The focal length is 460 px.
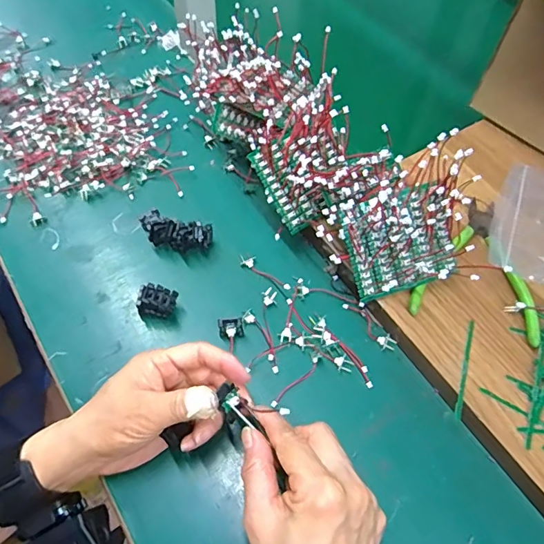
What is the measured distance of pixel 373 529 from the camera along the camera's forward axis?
0.27 m

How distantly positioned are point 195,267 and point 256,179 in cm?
12.1

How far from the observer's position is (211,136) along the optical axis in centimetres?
53.0

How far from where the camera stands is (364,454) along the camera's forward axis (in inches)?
14.09

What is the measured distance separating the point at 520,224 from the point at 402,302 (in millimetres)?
154

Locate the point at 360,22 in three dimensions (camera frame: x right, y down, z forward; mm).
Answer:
(138, -391, 724)

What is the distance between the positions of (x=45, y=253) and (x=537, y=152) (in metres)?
0.52

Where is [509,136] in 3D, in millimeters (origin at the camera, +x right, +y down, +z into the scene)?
(258, -147, 502)

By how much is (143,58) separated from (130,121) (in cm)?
13.1

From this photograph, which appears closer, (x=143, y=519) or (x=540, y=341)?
(x=143, y=519)

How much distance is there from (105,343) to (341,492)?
242 mm

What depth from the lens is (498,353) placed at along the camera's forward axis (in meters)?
0.38

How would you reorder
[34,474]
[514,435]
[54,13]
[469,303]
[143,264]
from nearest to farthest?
[34,474], [514,435], [469,303], [143,264], [54,13]

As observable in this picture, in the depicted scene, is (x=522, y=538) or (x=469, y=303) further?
(x=469, y=303)

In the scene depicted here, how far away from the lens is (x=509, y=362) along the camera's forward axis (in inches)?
14.61

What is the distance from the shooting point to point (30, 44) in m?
0.62

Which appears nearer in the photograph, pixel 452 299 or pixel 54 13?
pixel 452 299

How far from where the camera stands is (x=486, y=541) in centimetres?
32.9

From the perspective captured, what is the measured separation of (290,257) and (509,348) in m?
0.20

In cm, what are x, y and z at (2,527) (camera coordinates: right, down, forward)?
(-18.4, 17.4, 31.6)

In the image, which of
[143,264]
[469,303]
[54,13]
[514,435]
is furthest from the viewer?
[54,13]

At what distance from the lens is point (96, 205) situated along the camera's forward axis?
0.48 meters

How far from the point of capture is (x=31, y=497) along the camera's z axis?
31.3 centimetres
